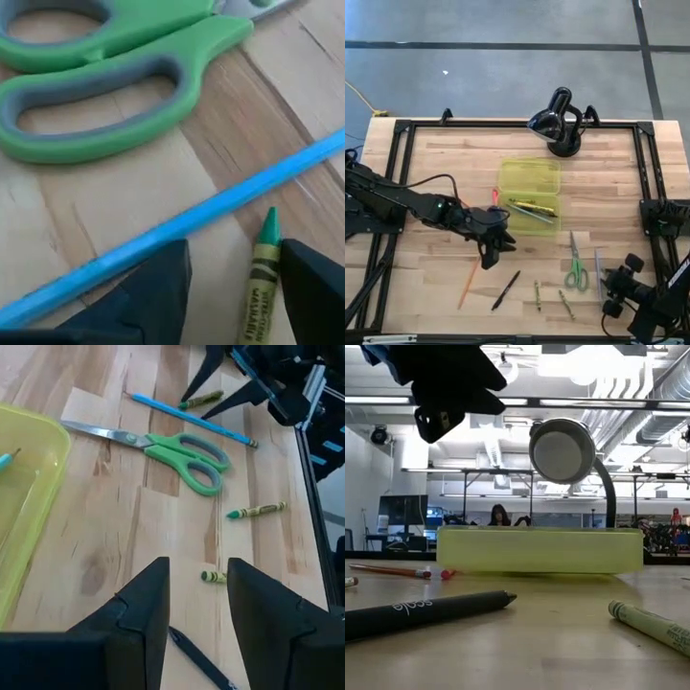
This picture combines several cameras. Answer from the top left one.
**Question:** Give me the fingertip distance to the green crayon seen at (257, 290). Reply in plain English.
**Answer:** Around 2.0 centimeters to the green crayon seen at (257, 290).

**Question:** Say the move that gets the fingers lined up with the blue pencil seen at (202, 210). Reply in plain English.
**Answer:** Adjust 0.9 centimeters left and 1.9 centimeters up.

